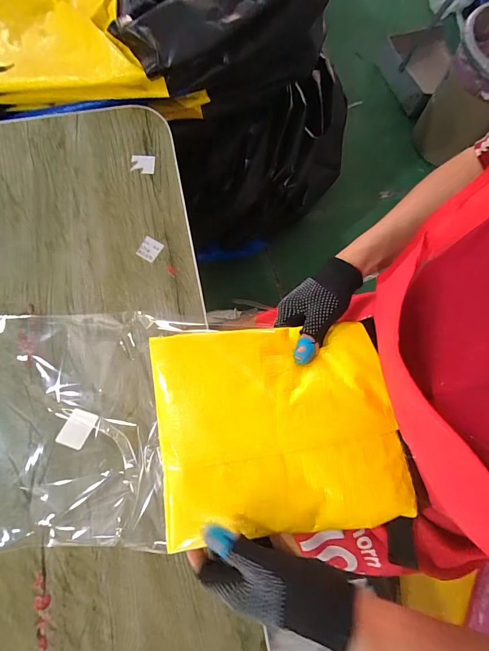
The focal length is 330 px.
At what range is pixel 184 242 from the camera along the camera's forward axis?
0.449 meters

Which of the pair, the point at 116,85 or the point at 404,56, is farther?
the point at 404,56

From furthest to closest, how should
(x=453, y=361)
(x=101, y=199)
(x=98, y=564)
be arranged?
(x=101, y=199)
(x=98, y=564)
(x=453, y=361)

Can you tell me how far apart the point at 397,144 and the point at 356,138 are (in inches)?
5.95

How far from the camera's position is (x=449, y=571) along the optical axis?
385mm

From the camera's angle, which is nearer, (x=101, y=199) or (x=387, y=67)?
(x=101, y=199)

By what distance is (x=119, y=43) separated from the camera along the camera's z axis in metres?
0.491

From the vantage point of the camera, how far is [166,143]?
0.497 metres

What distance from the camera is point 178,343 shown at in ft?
1.121

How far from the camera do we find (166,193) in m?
0.470

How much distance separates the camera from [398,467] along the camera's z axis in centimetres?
31.1

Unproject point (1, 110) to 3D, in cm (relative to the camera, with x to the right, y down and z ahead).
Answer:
(-41.7, -36.9, 57.4)

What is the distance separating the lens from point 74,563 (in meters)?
0.353

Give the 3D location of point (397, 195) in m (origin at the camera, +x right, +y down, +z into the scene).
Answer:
(0.475, -0.405, 1.039)

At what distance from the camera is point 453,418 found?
0.200 metres

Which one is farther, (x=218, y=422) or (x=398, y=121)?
(x=398, y=121)

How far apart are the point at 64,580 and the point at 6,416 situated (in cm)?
18.8

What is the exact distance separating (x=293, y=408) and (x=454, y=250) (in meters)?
0.184

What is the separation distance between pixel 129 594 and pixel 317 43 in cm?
86.3

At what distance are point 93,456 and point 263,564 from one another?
209mm

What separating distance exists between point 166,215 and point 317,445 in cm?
35.1

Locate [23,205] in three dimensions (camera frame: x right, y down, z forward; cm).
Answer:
(-30.3, -16.6, 45.9)

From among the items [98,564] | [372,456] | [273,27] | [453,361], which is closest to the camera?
[453,361]
